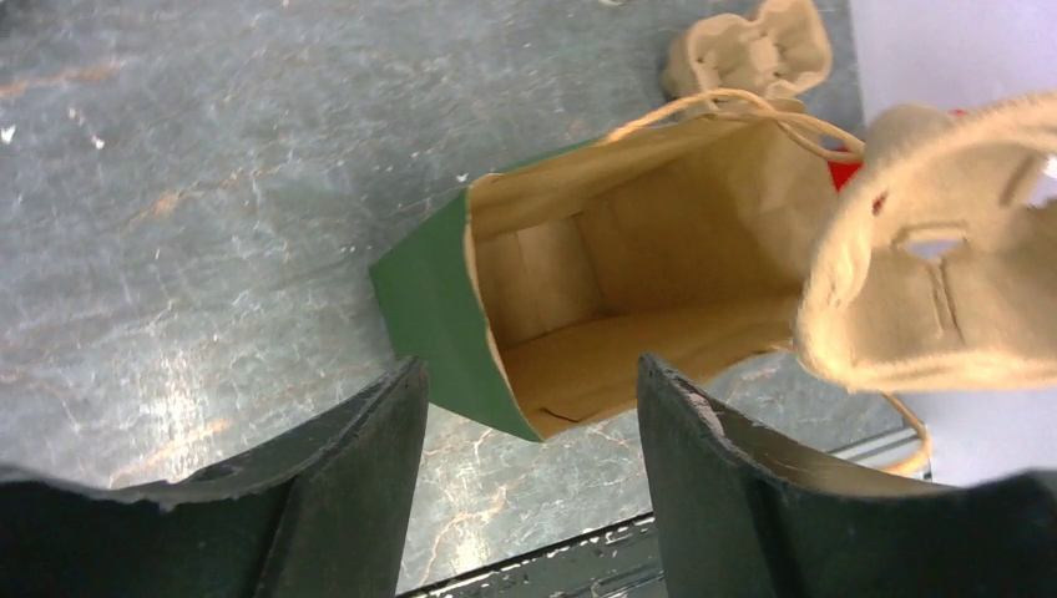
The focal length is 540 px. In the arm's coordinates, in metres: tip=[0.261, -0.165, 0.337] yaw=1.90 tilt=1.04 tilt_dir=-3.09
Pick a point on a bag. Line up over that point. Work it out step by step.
Bag: at (607, 254)
Going straight down, the gripper lands at: (365, 359)
Error right in the picture ≈ 0.211 m
Error up in the picture ≈ 0.096 m
Picture right, in the arm's axes = (cos(yaw), sin(yaw)) = (cos(1.90), sin(1.90)) = (-0.323, 0.946)
Picture up, in the arm's axes = (-sin(yaw), cos(yaw)) = (-0.946, -0.323)
Move = error right × picture right + error up × picture up = 0.211 × (-0.323, 0.946) + 0.096 × (-0.946, -0.323) = (-0.159, 0.169) m
New position = tip + move = (0.261, -0.165) + (-0.159, 0.169) = (0.102, 0.004) m
Distance to move = √((-0.159)² + 0.169²) = 0.232 m
Lined up already (within 0.02 m)? 0.232 ≥ 0.02, so no
